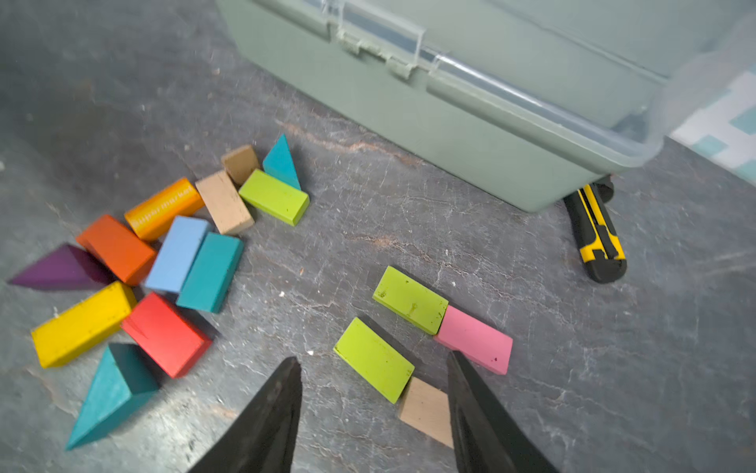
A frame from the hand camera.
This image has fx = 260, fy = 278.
Query: Please report the distance between the fingertips and the green block at (379, 363).
Options: 12.3cm | 26.6cm
Result: 12.3cm
Query: Can you tell me the distance from the gripper's fingers to the yellow-black utility knife?
Options: 9.5cm | 16.7cm | 29.2cm | 5.4cm
Result: 29.2cm
Query: distance from fingertips to the pink block at (463, 334)?
Options: 15.2cm | 30.8cm
Result: 15.2cm
Query: Determine how far the end effector tips are from the tan block at (224, 204).
Options: 21.9cm | 10.0cm | 4.6cm
Result: 21.9cm
